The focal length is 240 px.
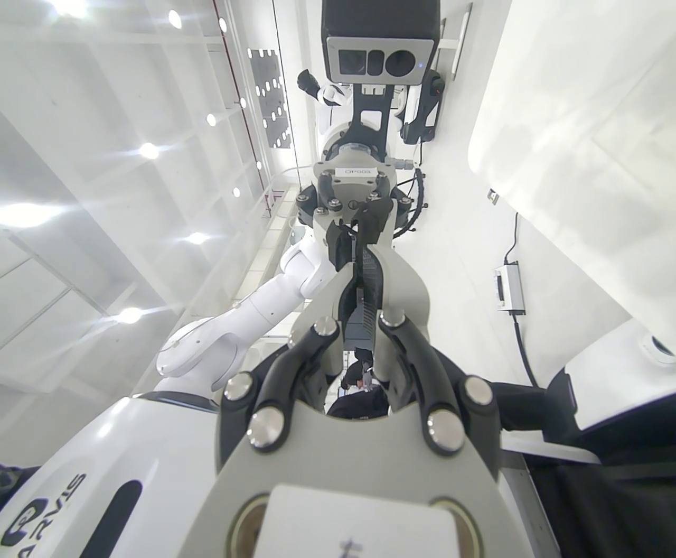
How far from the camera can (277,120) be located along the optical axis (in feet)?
20.00

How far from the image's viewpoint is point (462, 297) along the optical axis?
6.255 ft

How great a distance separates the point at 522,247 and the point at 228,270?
591.6 centimetres

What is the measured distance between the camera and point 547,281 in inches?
41.81

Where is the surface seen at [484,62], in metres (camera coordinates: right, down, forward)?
(0.913, -1.433, 1.703)

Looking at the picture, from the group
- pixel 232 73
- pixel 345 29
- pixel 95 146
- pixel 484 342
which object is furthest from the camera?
pixel 232 73

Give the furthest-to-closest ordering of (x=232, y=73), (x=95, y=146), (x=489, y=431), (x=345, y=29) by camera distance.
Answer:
(x=232, y=73) > (x=95, y=146) > (x=345, y=29) > (x=489, y=431)

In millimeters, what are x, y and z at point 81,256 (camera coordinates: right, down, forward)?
(-3969, -70, 3374)

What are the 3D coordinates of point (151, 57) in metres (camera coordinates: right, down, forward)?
(-3.383, -3.326, 3.838)

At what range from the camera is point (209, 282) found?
509.8 cm

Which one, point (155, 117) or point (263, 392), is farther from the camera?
point (155, 117)

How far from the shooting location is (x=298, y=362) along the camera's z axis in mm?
74

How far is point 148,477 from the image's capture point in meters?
0.27

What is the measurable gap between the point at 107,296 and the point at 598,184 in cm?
547.5

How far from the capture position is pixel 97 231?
11.371ft

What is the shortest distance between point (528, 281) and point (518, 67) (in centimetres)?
111.0

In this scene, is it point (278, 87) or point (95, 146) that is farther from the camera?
point (278, 87)

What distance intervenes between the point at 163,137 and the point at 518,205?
18.506ft

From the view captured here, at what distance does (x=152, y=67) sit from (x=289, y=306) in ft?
18.82

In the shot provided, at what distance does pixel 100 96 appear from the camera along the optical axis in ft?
10.85

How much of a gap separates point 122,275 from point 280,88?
16.875 feet

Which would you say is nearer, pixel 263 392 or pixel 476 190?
pixel 263 392

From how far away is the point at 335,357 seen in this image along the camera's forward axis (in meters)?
0.09
